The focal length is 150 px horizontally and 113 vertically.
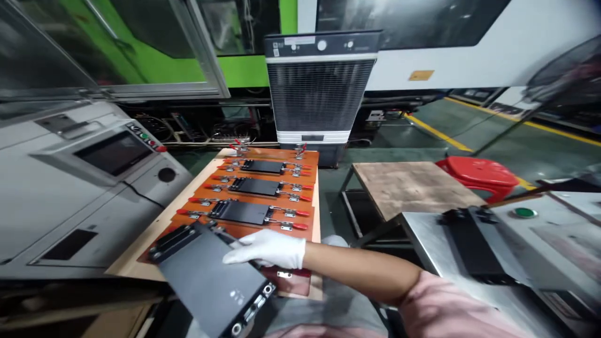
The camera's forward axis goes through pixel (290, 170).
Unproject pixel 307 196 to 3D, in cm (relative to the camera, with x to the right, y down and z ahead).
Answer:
(7.1, 14.3, 60.3)

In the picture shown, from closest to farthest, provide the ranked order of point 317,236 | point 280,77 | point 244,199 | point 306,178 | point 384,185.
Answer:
point 317,236 < point 244,199 < point 306,178 < point 384,185 < point 280,77

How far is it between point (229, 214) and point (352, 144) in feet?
5.789

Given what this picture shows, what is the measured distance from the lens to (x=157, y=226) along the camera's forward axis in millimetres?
546

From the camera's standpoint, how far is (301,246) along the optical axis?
0.797 ft

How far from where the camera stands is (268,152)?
0.874m

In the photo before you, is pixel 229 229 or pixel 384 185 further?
pixel 384 185

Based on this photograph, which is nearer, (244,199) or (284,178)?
(244,199)

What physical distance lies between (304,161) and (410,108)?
4.785 feet

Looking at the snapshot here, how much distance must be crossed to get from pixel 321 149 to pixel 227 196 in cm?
91.9

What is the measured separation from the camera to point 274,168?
0.707 m

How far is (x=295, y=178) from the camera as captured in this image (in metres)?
0.679

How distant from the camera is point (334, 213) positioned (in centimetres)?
118.3

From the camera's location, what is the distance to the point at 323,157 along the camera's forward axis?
4.509 feet

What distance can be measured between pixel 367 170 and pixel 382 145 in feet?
4.360

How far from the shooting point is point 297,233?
0.484m

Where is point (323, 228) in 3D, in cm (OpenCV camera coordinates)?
(24.9, 58.5, 110.4)

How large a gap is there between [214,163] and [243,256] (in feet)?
2.368

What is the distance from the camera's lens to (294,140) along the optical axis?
1223 millimetres

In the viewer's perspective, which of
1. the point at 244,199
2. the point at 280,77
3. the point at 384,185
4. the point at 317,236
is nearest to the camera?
the point at 317,236

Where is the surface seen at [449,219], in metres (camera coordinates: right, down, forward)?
(0.463, 0.194, 0.431)

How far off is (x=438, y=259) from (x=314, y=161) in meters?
0.599

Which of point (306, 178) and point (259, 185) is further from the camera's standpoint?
point (306, 178)
